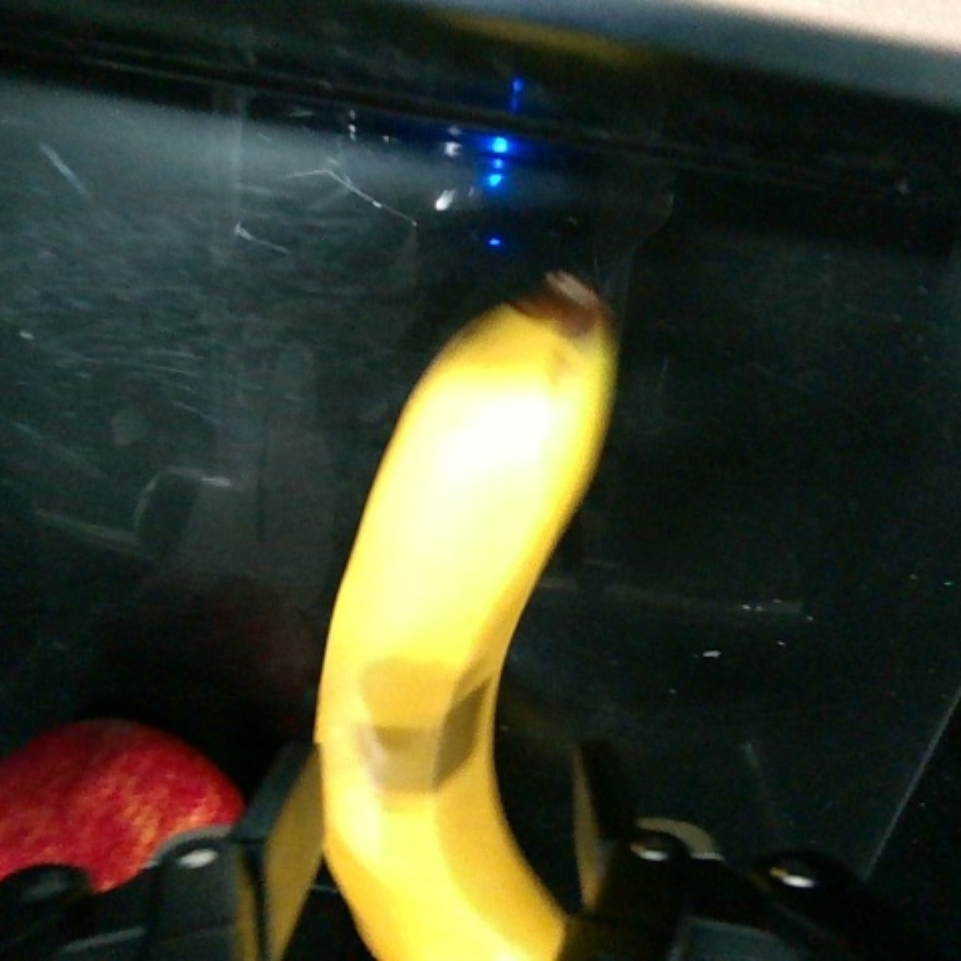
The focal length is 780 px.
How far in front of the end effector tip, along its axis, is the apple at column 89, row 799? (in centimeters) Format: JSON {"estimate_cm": 0.8}
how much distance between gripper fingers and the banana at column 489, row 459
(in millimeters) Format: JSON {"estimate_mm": 76}
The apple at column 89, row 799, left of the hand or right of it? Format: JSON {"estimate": "left"}
